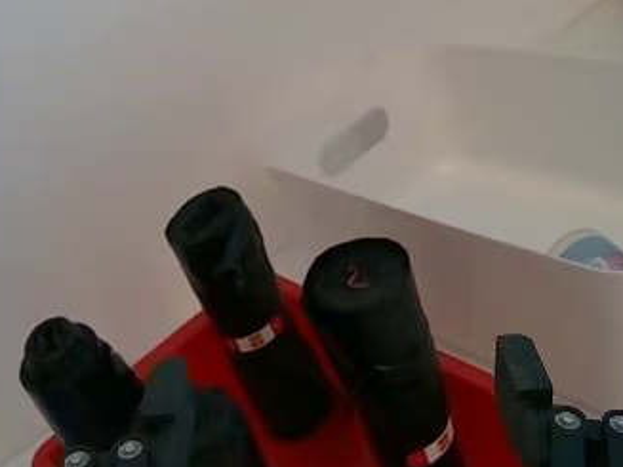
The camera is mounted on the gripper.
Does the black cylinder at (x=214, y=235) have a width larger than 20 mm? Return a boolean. true
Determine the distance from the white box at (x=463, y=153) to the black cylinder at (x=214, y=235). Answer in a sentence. In the real scene, the white box at (x=463, y=153) and the black cylinder at (x=214, y=235) are separated by 326 mm, point to point.
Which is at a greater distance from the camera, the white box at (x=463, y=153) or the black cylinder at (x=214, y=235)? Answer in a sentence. When the white box at (x=463, y=153) and the black cylinder at (x=214, y=235) are compared by camera distance, the farther is the white box.
